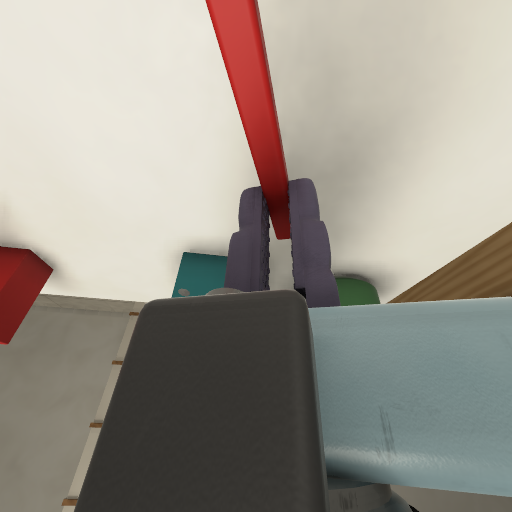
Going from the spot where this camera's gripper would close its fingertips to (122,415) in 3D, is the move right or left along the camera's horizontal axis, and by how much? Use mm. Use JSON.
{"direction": "left", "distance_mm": 25}

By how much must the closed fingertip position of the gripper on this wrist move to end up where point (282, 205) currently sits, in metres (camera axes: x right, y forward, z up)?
(0.007, -0.004, -0.005)

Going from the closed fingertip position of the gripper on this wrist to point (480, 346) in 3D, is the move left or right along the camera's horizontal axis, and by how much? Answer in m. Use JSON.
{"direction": "right", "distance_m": 0.037}

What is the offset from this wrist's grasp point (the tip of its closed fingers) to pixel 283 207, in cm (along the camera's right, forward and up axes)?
(0.8, -0.3, -0.6)

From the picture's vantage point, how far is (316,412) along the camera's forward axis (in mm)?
30

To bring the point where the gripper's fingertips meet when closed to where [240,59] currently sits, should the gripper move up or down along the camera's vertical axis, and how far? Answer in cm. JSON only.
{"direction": "up", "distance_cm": 2.7}

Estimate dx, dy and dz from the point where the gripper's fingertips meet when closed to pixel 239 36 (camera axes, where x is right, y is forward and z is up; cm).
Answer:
(-1.0, -5.3, 2.9)

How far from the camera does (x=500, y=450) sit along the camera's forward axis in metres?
0.037

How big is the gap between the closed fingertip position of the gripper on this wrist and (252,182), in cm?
11.8

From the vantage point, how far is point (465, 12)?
0.126m

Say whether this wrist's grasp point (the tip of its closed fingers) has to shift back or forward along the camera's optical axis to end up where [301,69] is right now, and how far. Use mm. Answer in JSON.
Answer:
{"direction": "forward", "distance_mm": 35}

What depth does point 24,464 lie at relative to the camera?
6.583ft

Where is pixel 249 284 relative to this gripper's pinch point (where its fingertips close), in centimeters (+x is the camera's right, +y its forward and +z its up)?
(-0.8, -3.5, -3.9)

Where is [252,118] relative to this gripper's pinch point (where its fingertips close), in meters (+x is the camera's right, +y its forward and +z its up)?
(-0.007, -0.036, 0.018)

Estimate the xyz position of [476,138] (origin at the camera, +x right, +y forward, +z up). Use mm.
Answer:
(173, 182, 92)

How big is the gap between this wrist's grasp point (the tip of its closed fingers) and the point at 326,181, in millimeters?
129

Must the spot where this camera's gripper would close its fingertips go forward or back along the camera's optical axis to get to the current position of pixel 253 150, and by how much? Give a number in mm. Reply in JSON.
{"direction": "back", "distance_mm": 27}

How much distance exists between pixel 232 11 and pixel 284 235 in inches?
3.55
